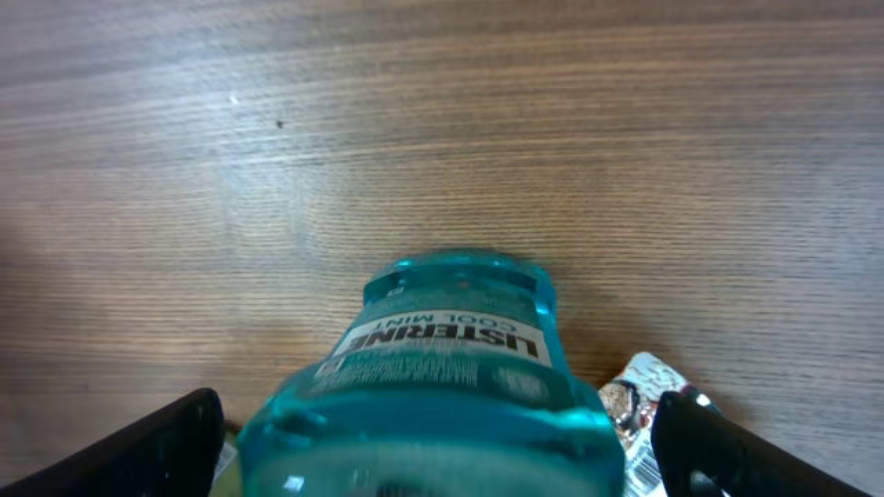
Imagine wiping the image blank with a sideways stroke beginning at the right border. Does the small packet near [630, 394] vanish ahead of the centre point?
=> yes
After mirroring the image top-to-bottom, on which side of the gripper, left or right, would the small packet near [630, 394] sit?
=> right
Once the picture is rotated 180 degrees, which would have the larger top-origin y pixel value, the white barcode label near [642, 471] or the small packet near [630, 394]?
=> the small packet
